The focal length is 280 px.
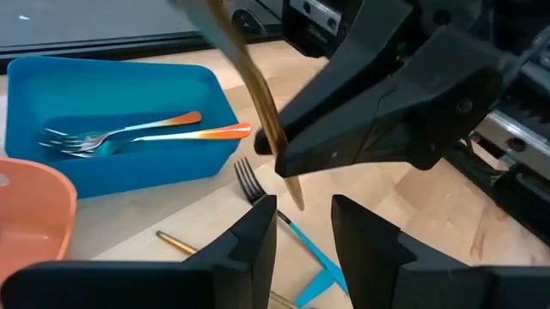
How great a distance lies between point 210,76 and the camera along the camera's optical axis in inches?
13.31

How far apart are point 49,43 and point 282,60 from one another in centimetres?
37.0

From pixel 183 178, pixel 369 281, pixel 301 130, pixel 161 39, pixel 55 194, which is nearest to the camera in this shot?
pixel 369 281

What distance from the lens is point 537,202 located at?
1.727ft

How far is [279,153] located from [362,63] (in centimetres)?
4.9

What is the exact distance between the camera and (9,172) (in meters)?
0.177

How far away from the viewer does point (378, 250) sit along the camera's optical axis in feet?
0.220

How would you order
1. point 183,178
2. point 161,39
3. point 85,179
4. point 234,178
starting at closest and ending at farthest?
1. point 85,179
2. point 183,178
3. point 234,178
4. point 161,39

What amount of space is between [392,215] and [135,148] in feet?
1.134

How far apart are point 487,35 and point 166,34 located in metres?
0.444

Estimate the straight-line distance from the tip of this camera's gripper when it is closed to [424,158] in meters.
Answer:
0.061

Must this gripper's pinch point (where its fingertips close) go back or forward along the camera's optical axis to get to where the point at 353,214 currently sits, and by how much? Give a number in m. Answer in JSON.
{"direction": "back", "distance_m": 0.024}

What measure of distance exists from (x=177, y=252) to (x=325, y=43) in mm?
216

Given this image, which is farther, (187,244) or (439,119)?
(187,244)

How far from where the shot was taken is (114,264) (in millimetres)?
35

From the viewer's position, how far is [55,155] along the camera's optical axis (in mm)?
263

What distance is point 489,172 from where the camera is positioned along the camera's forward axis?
541 millimetres

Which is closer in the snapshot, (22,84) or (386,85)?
(386,85)

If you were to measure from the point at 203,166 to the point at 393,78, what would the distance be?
22.8 centimetres

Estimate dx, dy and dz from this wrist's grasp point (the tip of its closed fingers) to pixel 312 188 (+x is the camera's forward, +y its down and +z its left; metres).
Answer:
(0.260, 0.022, -0.036)

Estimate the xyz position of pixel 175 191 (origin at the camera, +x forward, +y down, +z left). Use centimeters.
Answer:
(29.2, 3.6, 10.7)

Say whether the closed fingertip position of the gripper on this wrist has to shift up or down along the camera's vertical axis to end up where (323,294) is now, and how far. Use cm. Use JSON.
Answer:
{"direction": "down", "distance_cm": 12.1}

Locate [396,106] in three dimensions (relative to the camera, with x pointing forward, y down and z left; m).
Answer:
(0.096, -0.018, -0.041)

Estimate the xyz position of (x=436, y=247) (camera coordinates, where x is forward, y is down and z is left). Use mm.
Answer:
(388, 127, -224)

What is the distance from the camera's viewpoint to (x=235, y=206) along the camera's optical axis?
30.8 centimetres

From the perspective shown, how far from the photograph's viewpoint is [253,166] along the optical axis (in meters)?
0.357

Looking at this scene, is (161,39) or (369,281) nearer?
(369,281)
